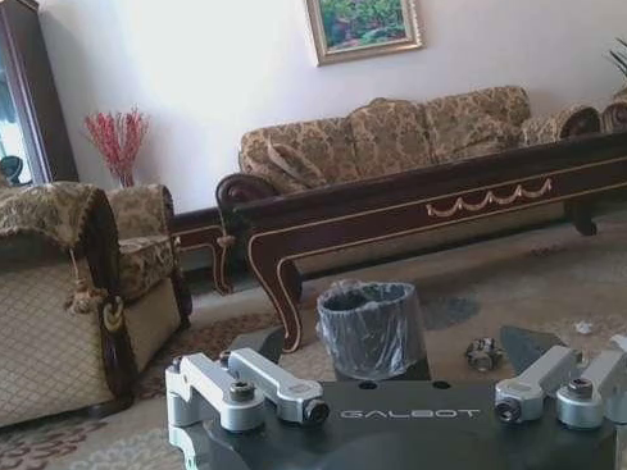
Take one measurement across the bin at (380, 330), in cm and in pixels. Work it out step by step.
Actual size ≈ 22.7 cm
Edges: (319, 333), (423, 328)
Size in pixels = sqrt((423 - 319)^2 + (333 - 328)^2) = 104 px
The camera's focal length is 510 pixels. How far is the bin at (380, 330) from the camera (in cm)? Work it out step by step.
Depth = focal length * actual size / size in pixels = 510 * 22.7 / 104 = 111.3 cm
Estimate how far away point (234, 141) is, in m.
3.607
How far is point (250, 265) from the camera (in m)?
1.644
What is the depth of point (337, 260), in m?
2.786
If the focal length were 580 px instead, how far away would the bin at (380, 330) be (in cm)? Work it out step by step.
Depth = focal length * actual size / size in pixels = 580 * 22.7 / 104 = 126.6 cm
